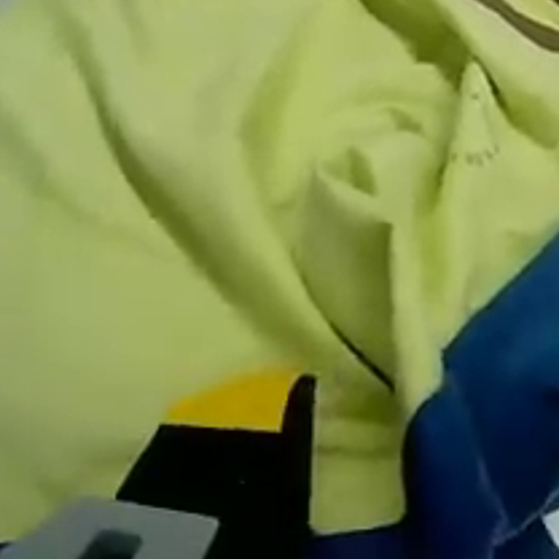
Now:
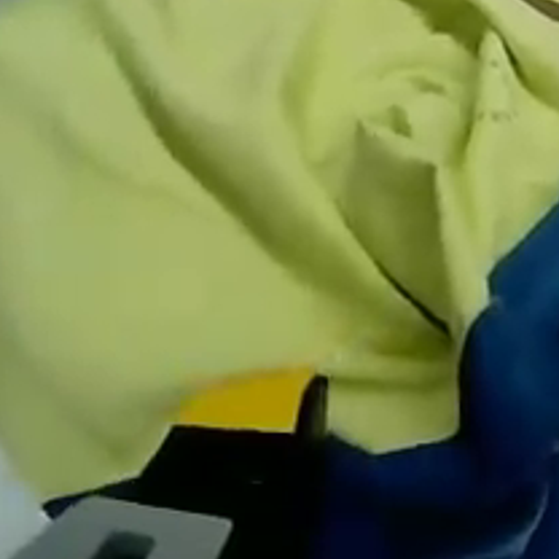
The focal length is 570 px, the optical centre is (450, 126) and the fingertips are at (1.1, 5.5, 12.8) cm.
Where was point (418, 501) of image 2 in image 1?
out of view
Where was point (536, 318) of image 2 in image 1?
[505, 386]
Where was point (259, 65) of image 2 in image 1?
[221, 100]
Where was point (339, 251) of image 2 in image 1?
[291, 307]
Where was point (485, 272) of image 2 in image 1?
[442, 343]
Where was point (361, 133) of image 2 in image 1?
[316, 184]
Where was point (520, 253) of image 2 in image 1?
[491, 312]
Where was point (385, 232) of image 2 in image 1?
[339, 289]
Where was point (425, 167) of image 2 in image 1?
[381, 227]
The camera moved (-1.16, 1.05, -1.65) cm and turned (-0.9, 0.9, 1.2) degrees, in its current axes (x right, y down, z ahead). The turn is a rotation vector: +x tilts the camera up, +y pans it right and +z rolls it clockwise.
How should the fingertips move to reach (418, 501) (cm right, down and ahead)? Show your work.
Match in image 1: out of view, so can't triangulate
Depth ≈ 11.6 cm
Right of the camera ≈ -0.8 cm
Down from the camera ≈ 9.1 cm
From the fingertips = (right, down, depth) − fingertips = (-0.8, 9.1, 11.6) − (1.1, 5.5, 12.8) = (-1.9, 3.6, -1.2) cm
Between the fingers? no
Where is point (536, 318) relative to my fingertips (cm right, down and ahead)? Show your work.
Match in image 1: (505, 386)
Lens distortion: too large to triangulate
Depth ≈ 14.8 cm
Right of the camera ≈ 2.3 cm
Down from the camera ≈ 5.2 cm
From the fingertips = (right, down, depth) − fingertips = (2.3, 5.2, 14.8) − (1.1, 5.5, 12.8) = (1.2, -0.3, 2.0) cm
Between the fingers? no
